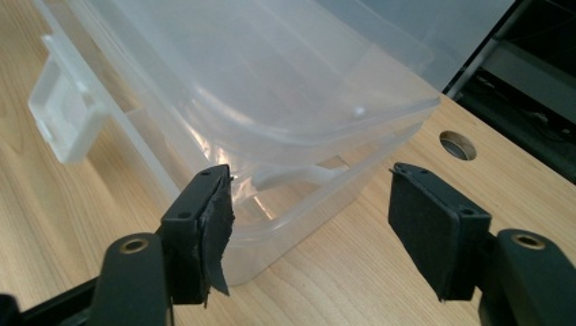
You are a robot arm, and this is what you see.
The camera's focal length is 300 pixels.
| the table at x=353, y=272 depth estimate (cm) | 23.8 |
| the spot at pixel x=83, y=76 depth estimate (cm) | 17.6 |
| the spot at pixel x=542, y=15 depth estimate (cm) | 131.8 |
